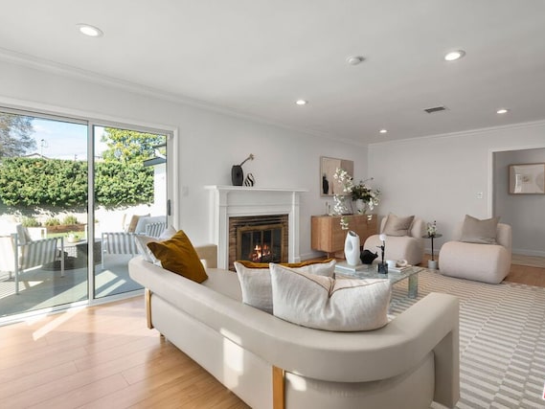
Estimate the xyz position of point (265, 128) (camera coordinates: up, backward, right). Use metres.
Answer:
(1.25, -4.99, -0.10)

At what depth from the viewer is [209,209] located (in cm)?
423

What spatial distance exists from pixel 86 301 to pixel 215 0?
3171 mm

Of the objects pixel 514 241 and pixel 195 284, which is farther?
pixel 514 241

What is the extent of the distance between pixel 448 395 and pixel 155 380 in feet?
5.64

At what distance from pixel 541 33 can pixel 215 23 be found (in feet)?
7.99

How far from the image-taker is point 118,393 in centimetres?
183

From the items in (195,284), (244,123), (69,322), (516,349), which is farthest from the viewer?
(244,123)

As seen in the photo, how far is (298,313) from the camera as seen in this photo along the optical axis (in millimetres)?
1302

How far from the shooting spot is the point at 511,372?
6.42 feet

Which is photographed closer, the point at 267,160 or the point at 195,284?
the point at 195,284

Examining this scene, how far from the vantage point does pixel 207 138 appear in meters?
4.22

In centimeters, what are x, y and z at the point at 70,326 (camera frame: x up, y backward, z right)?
(-110, -280, -182)

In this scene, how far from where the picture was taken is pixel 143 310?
3161 millimetres

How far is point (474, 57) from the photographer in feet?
8.60

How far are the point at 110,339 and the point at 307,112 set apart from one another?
3661 mm

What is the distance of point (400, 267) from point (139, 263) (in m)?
2.65

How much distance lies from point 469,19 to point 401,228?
366 cm

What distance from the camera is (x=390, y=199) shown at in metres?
6.76

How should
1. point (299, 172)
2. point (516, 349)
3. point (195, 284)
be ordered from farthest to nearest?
point (299, 172) > point (516, 349) > point (195, 284)

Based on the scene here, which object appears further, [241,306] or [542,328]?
[542,328]

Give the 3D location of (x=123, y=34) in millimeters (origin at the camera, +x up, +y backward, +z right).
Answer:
(1322, -2397, -1161)

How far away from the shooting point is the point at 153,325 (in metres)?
2.51
